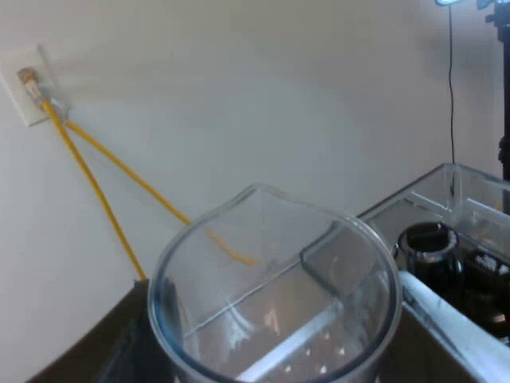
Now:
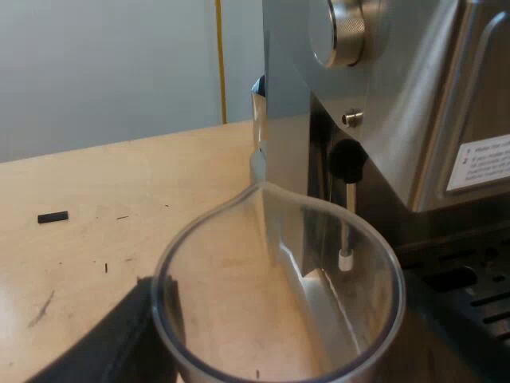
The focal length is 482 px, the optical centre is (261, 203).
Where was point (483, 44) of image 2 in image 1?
out of view
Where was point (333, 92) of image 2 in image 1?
out of view
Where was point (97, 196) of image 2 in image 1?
out of view
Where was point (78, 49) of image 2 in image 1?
[24, 368]
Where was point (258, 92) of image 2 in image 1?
out of view
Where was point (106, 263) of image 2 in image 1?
out of view
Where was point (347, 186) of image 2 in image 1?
out of view
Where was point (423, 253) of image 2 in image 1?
out of view
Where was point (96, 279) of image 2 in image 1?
out of view
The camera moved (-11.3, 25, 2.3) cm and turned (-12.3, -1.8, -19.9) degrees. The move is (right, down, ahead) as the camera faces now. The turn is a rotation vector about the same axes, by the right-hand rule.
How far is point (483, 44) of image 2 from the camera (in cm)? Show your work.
Match in image 1: out of view, so can't triangulate
Depth by eye: about 16.2 cm
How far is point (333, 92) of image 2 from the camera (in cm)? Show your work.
Match in image 1: out of view, so can't triangulate
Depth by eye: about 26.8 cm
